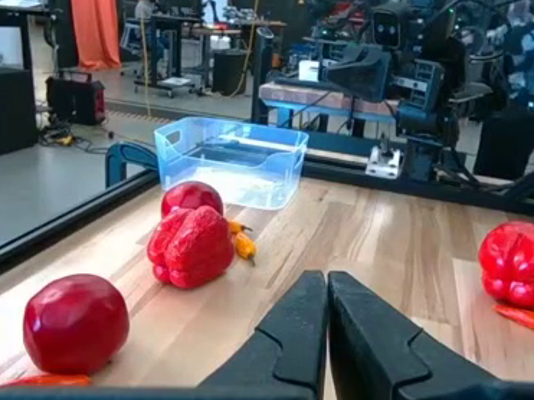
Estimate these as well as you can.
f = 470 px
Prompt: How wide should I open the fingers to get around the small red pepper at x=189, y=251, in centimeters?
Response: 7.4 cm.

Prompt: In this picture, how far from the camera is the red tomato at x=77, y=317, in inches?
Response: 11.7 in.

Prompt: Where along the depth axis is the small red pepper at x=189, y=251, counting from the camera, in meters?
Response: 0.411 m.

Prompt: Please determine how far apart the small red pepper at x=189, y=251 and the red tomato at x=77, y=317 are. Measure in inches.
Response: 5.1 in.

